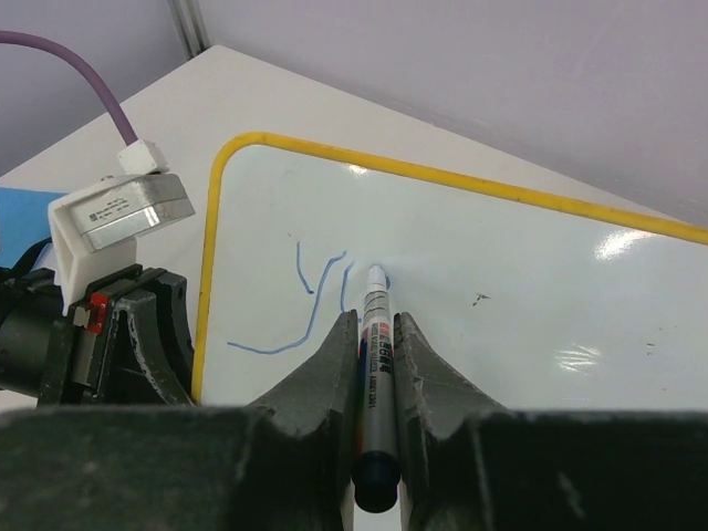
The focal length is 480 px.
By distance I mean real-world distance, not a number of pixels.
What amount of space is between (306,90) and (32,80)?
0.337 meters

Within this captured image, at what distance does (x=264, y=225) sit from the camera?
0.761ft

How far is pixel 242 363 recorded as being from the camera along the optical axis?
0.259m

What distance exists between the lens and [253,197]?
23.0cm

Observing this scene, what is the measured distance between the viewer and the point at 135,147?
23.0 centimetres

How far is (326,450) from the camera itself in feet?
0.212

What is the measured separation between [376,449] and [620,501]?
6.0 cm

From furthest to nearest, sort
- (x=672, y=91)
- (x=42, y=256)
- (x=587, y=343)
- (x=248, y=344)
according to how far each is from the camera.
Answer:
1. (x=42, y=256)
2. (x=672, y=91)
3. (x=248, y=344)
4. (x=587, y=343)

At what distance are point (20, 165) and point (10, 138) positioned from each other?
0.195 ft

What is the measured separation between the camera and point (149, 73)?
746 mm

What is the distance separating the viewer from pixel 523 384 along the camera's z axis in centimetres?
19.6

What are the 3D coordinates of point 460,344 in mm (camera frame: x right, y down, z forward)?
(47, 34, 206)

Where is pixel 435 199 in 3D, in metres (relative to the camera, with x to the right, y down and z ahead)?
(0.034, -0.027, 0.197)

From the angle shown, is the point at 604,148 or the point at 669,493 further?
the point at 604,148

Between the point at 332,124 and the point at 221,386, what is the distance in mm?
431

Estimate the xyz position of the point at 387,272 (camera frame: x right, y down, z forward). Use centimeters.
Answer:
(1.5, 0.3, 21.3)

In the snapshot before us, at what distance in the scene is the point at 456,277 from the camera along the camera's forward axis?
201mm

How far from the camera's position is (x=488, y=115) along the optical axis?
22.41 inches

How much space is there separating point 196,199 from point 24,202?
178 mm

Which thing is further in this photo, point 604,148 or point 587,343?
point 604,148

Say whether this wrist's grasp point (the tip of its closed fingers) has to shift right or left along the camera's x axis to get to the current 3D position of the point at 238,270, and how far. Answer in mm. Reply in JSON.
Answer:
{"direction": "left", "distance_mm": 65}

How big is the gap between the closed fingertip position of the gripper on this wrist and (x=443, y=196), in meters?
0.072

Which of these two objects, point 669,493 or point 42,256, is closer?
point 669,493

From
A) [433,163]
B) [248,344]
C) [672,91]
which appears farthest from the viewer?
[433,163]

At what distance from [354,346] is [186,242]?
0.429 meters

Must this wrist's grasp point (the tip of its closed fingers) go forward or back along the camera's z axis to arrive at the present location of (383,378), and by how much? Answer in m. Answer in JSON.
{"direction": "back", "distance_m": 0.038}

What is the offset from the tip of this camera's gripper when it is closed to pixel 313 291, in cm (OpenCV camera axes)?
(-2.6, -0.5, 8.2)
